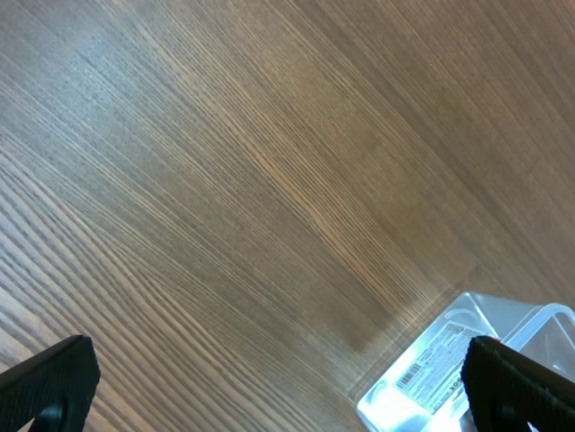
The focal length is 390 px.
What's the distance to pixel (382, 84) from the camera position in millimeters? -> 351 mm.
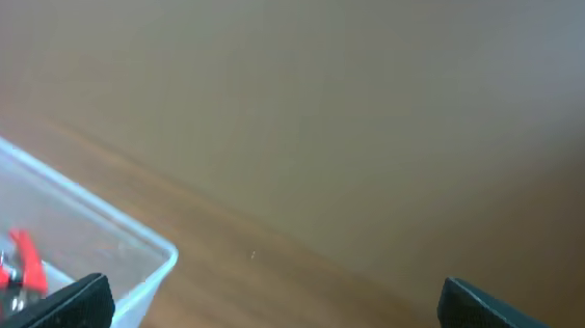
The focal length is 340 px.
What's the distance to pixel (355, 219) from the camera position in millimeters? -> 638 mm.
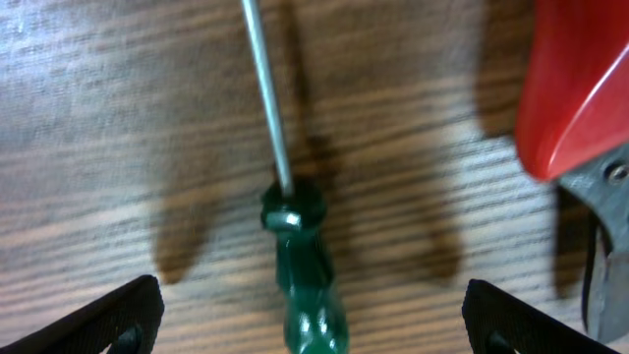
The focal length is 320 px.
What's the distance to pixel (151, 133) from the camera position in millimeters? -> 74 mm.
